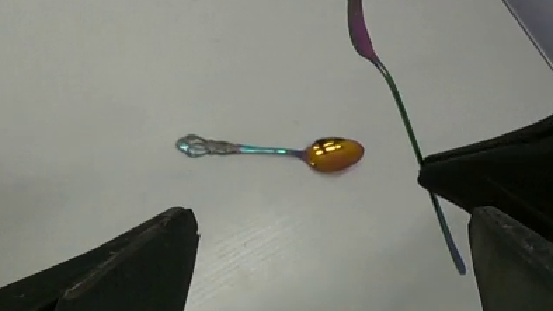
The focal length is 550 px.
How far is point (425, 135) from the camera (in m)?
0.59
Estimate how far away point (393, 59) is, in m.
0.62
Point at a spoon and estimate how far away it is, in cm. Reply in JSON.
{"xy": [329, 154], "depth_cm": 49.6}
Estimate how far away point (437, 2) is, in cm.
70.8
